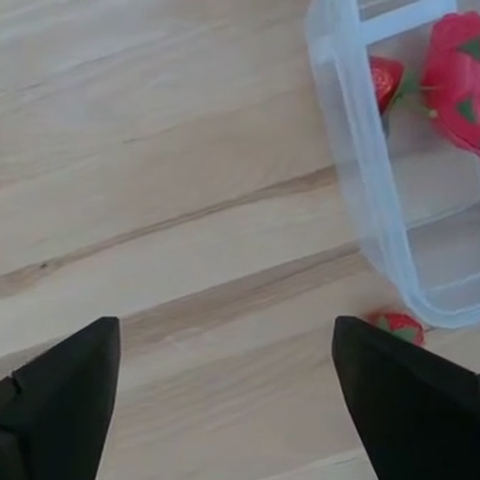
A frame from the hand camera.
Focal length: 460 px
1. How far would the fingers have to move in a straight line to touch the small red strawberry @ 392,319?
It measures 19.5 cm.
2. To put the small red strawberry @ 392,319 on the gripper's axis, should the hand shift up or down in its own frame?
Shift down.
